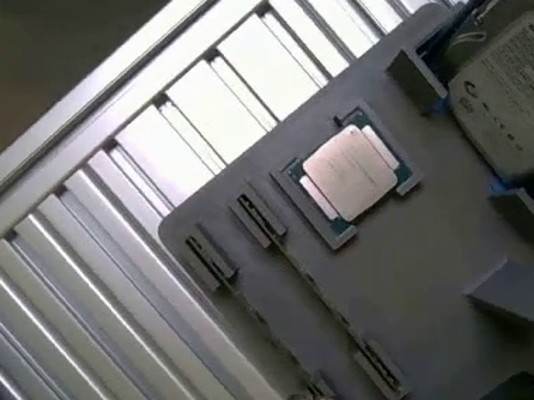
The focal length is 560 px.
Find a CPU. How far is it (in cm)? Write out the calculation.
Location: (352, 175)
Opposite edges: (324, 142), (374, 204)
Size in pixels = √((374 − 324)² + (204 − 142)²) = 80 px
Real size ≈ 4.3 cm
Depth = focal length × real size / size in pixels = 560 × 4.3 / 80 = 30.1 cm
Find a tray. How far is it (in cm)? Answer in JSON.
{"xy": [438, 276], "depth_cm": 31.9}
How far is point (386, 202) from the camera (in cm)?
31.7
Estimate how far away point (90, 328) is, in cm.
33.9
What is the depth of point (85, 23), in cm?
116.5
